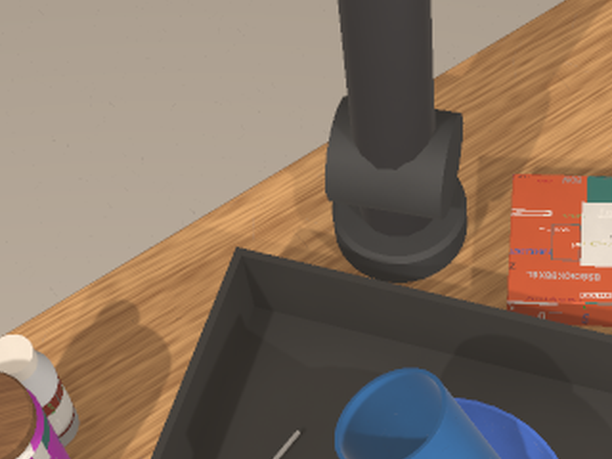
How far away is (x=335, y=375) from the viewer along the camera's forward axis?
1144mm

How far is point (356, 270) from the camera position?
3.913 ft

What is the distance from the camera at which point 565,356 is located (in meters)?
1.092

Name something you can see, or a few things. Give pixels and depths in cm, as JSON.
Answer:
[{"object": "jar", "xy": [4, 458], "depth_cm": 98.8}]

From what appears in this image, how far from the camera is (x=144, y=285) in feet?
3.949

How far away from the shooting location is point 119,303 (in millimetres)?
1198

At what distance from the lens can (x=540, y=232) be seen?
1.156 m

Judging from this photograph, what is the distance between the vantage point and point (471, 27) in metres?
2.222

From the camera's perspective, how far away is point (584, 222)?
3.794 feet
